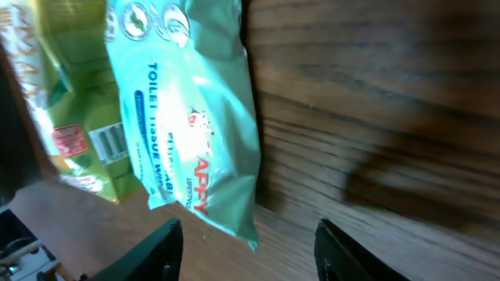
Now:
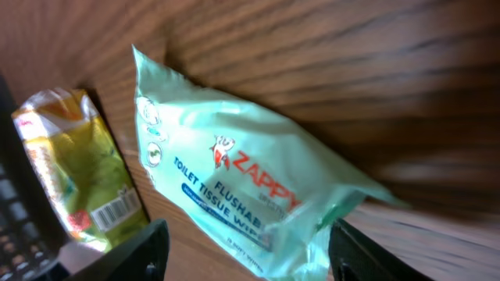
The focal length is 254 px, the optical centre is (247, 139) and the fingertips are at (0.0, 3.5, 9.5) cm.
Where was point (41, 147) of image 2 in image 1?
[17, 6]
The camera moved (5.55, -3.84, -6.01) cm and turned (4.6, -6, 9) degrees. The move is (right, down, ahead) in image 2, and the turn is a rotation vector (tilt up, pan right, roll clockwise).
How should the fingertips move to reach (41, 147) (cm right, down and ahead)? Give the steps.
Match in image 1: (17, 6)
Lens distortion: small
Without the rotation = (17, 6) rotated by (-4.6, 6, -9) degrees = (53, 72)
Disparity in y = 72 - 147 = -75 px
Pixels from centre = 72 - 139 = -67 px
Depth = (focal length · move down - pixels from centre · move ahead) / disparity = (254 · (-3.84) - (-67) · (-6.01)) / (-75) = (-975.36 - 402.67) / (-75) = -1378.03 / (-75) = 18.4 cm
Right of the camera ≈ -15.1 cm
Down from the camera ≈ 0.6 cm
From the fingertips = (right, down, depth) - fingertips = (-15.1, 0.6, 18.4) - (0.0, 3.5, 9.5) = (-15.1, -2.9, 8.9) cm
Between the fingers? no
